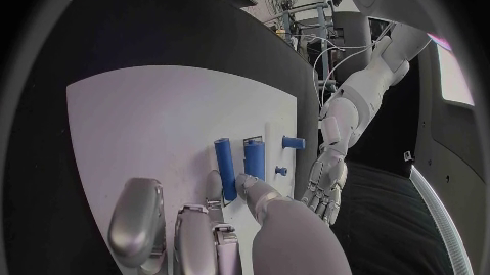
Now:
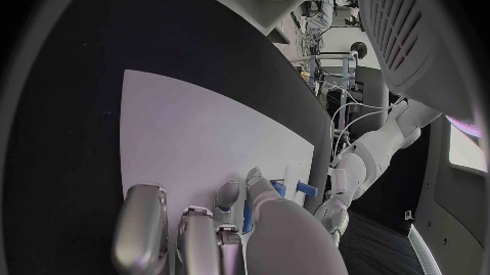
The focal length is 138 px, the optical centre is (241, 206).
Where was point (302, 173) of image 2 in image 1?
[286, 127]
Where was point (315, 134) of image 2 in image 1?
[296, 84]
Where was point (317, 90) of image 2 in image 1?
[296, 45]
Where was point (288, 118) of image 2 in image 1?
[260, 72]
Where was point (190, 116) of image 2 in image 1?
[143, 98]
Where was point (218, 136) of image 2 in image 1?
[178, 109]
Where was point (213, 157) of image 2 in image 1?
[177, 132]
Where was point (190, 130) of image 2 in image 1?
[146, 112]
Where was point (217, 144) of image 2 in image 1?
[178, 117]
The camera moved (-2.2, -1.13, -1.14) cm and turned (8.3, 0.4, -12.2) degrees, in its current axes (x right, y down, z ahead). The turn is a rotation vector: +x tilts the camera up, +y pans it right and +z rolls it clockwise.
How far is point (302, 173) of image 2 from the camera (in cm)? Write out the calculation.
Match in image 1: (286, 127)
Lens distortion: too large to triangulate
Depth by eye: about 31.8 cm
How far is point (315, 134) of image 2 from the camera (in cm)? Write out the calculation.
Match in image 1: (296, 84)
Lens distortion: too large to triangulate
Depth by eye: about 35.0 cm
